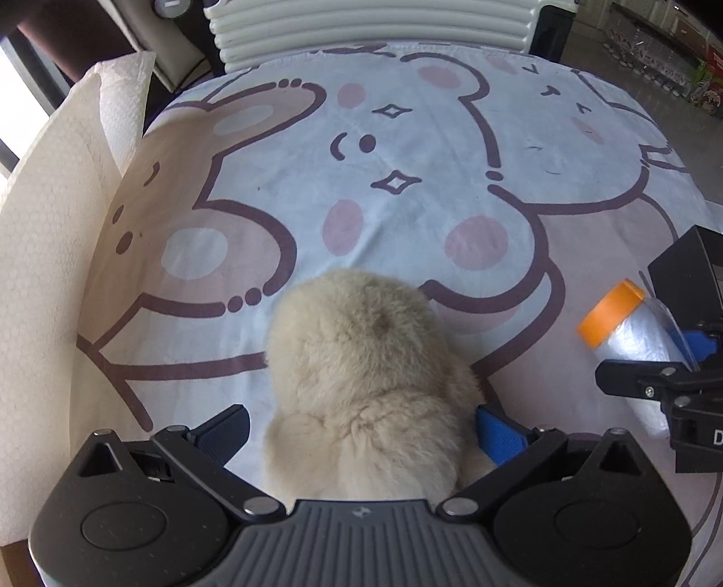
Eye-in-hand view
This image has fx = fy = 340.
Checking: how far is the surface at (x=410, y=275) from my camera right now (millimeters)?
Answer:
roughly 214 millimetres
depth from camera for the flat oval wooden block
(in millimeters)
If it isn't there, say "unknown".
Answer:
unknown
